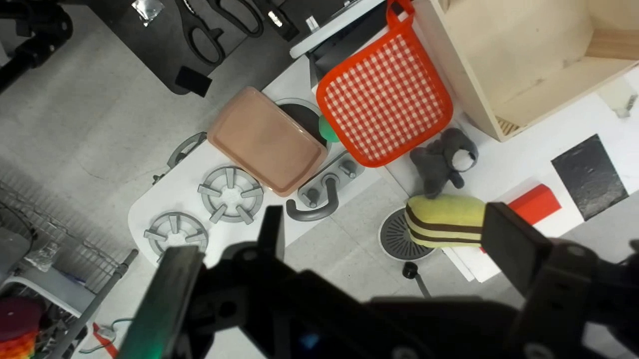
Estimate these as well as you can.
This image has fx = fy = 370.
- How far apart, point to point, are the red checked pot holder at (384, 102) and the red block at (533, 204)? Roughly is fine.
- Approximately 0.19 m
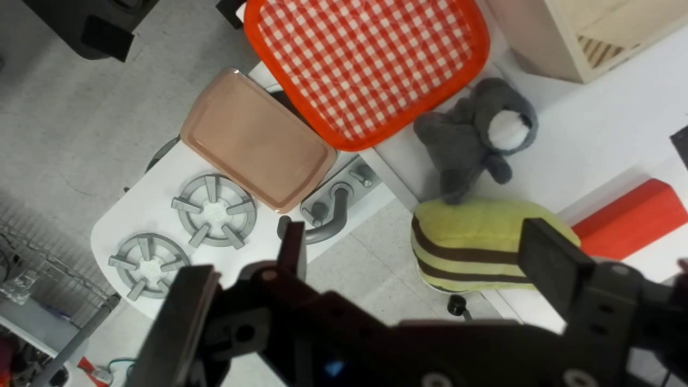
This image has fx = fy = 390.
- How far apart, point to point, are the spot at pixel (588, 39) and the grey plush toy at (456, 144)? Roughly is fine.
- Approximately 0.07 m
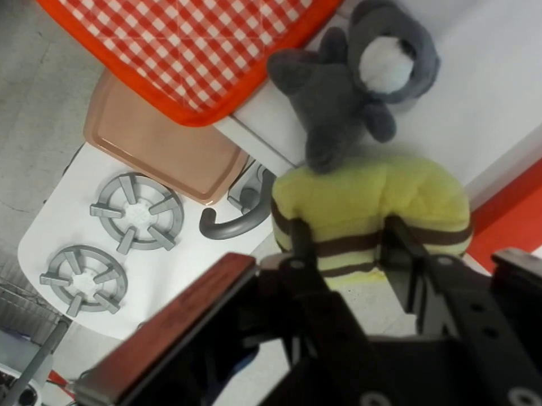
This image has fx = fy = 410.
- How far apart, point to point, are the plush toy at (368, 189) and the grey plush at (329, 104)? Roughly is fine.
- Approximately 0.04 m
